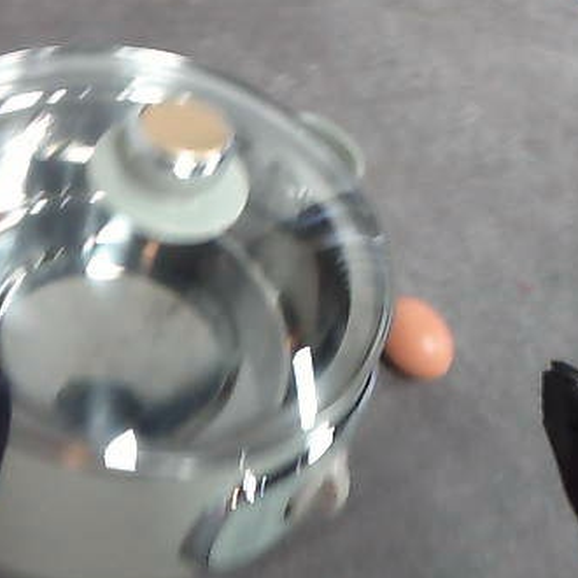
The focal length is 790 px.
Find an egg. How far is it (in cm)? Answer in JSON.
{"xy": [422, 344], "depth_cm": 50.8}
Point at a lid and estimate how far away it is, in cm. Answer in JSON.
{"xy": [239, 305], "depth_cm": 47.8}
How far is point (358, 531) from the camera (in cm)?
44.7
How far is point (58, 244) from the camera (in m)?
0.46
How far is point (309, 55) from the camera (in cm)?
75.6
